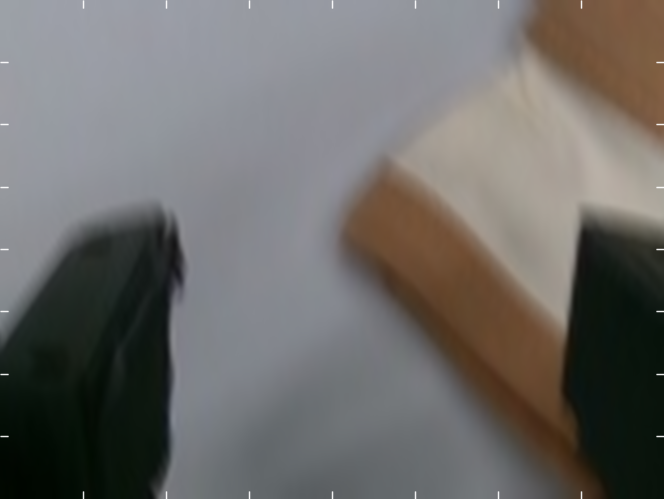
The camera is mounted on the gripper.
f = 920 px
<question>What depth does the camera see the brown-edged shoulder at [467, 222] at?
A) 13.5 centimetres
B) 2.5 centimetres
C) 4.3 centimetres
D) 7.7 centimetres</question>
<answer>A</answer>
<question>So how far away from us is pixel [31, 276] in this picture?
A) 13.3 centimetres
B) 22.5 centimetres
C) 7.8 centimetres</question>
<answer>A</answer>
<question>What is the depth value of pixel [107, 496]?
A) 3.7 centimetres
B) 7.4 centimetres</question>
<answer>B</answer>
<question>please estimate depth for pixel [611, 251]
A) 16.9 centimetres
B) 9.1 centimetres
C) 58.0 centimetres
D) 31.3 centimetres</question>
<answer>B</answer>
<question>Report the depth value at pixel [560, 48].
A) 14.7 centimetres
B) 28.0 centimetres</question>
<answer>A</answer>
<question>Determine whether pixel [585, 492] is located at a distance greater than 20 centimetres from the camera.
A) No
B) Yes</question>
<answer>A</answer>
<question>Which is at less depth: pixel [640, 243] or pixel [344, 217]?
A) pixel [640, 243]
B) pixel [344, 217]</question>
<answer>A</answer>
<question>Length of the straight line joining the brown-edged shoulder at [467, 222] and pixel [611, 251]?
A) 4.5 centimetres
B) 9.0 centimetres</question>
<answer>A</answer>
